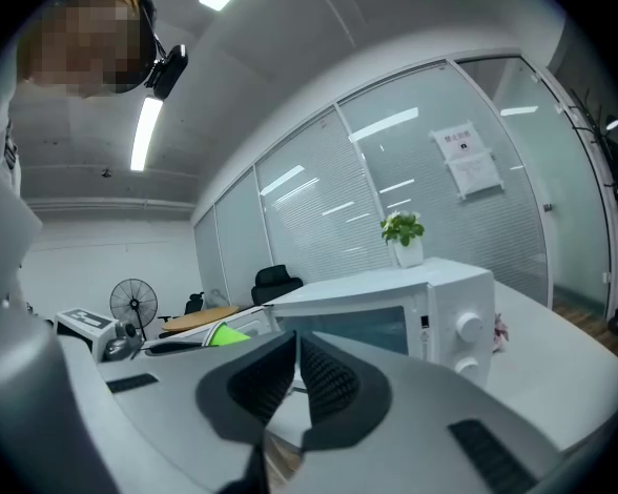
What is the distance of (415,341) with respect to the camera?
0.716ft

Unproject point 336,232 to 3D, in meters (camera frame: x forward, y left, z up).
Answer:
(1.204, -0.214, 0.109)

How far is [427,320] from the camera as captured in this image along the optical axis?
0.693ft

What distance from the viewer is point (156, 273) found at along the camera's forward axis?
2.176 m

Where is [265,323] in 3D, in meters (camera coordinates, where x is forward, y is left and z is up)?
(0.332, 0.099, -0.175)

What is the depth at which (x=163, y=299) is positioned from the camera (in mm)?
2153

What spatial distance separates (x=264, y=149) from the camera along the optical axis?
1608 mm

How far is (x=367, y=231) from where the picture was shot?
1.080m

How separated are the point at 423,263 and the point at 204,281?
329.1 cm

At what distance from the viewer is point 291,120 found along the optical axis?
4.598ft

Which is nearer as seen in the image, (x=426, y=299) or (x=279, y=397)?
(x=279, y=397)

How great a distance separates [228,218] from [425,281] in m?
2.286

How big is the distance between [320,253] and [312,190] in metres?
0.539

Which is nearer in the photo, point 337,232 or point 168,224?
point 337,232

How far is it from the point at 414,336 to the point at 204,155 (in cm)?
376.1

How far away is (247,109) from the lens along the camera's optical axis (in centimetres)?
180.2

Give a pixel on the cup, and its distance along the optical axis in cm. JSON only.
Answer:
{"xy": [226, 338], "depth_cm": 16.0}
